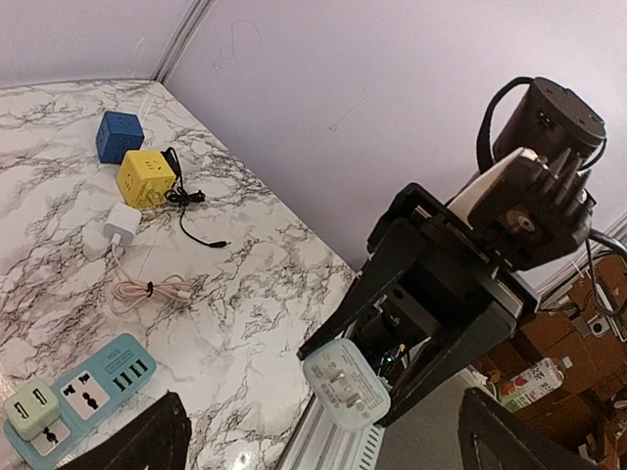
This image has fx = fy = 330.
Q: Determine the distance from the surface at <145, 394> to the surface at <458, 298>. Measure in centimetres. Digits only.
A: 29.5
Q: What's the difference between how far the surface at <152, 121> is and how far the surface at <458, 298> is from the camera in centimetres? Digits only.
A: 40.9
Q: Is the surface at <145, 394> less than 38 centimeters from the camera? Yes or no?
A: yes
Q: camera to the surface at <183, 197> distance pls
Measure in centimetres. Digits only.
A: 47.6
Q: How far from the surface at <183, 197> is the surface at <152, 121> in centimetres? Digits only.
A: 23.1
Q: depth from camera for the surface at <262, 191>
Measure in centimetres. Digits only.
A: 67.0
